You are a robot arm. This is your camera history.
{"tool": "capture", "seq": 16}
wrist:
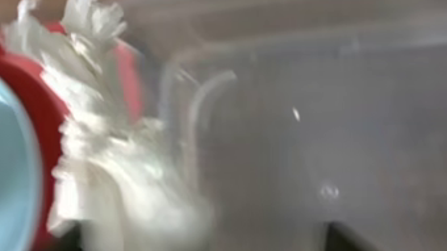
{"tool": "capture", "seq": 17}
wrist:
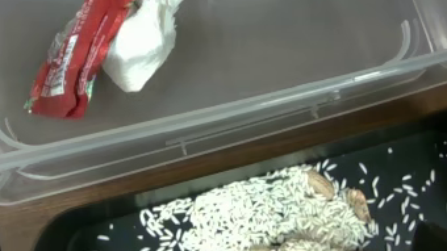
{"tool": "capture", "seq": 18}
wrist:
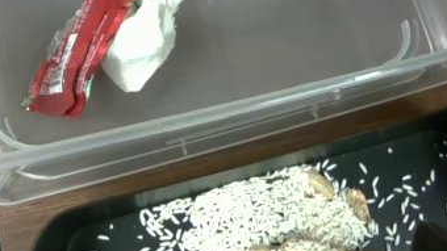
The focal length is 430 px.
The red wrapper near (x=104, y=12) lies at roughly 21.3 cm from the camera.
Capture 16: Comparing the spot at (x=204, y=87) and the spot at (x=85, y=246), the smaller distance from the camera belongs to the spot at (x=85, y=246).
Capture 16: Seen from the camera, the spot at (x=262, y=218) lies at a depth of 25.3 cm.
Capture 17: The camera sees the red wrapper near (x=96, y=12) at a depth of 21.4 cm.
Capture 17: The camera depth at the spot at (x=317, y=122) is 26.5 cm.
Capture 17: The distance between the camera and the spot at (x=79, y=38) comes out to 20.8 cm.
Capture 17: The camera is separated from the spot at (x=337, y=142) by 25.0 cm.
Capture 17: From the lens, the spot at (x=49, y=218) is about 23.0 cm away.
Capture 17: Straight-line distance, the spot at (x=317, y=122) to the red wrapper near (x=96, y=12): 14.5 cm.
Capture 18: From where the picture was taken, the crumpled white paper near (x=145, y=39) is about 21.6 cm away.
